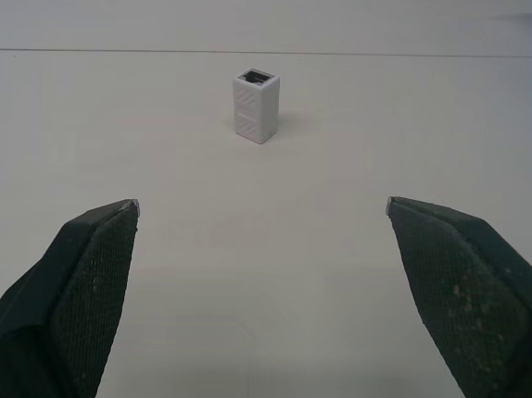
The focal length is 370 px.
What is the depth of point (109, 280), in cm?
7.9
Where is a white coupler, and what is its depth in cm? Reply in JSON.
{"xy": [256, 105], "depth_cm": 20.5}
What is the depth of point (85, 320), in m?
0.067
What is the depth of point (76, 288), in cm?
6.3
